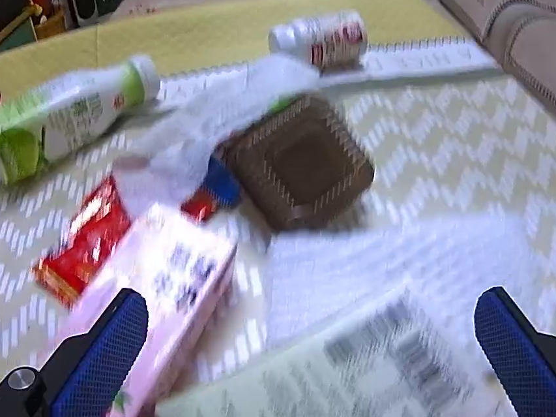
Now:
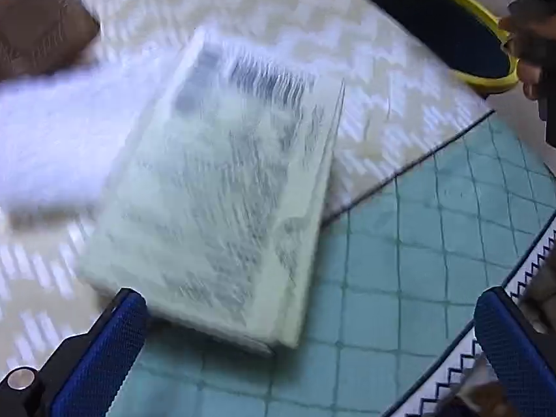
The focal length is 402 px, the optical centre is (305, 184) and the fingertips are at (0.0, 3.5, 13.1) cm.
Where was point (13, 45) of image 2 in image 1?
[295, 190]
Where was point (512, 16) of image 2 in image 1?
out of view
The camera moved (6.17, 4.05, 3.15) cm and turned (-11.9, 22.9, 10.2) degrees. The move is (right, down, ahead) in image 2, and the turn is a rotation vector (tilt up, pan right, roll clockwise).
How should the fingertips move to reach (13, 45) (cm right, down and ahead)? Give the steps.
Match in image 1: (295, 190)
Lens distortion: too large to triangulate
Depth by eye ~ 15.9 cm
Right of the camera ~ -15.2 cm
Down from the camera ~ -7.3 cm
From the fingertips = (right, down, depth) - fingertips = (-15.2, -7.3, 15.9) - (0.0, 3.5, 13.1) = (-15.2, -10.8, 2.8) cm
Would closing now pinch that exact spot? no
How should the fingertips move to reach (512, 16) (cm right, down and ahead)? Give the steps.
Match in image 1: out of view, so can't triangulate
Depth by eye ~ 25.4 cm
Right of the camera ~ 15.6 cm
Down from the camera ~ -12.7 cm
From the fingertips = (right, down, depth) - fingertips = (15.6, -12.7, 25.4) - (0.0, 3.5, 13.1) = (15.6, -16.2, 12.3) cm
Would closing now pinch that exact spot? no
